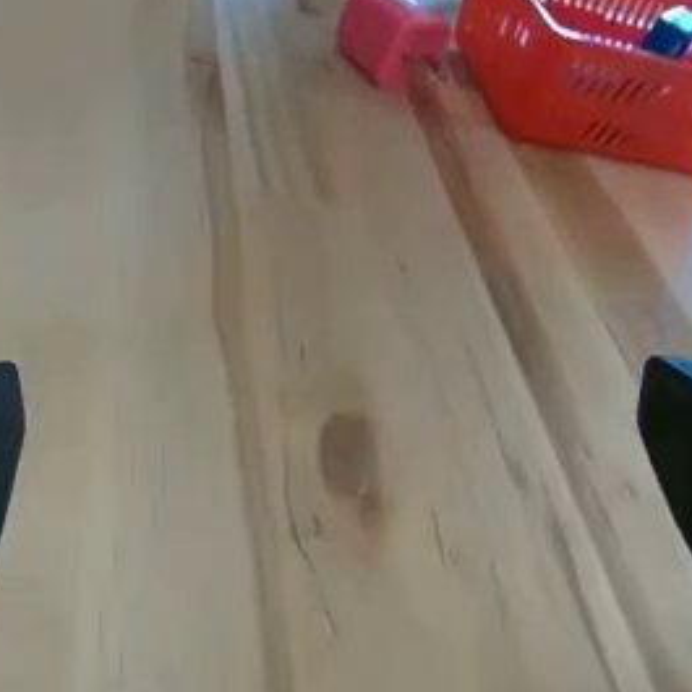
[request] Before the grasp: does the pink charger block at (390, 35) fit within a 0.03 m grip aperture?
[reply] nope
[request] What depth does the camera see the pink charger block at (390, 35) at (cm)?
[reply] approximately 36.7 cm
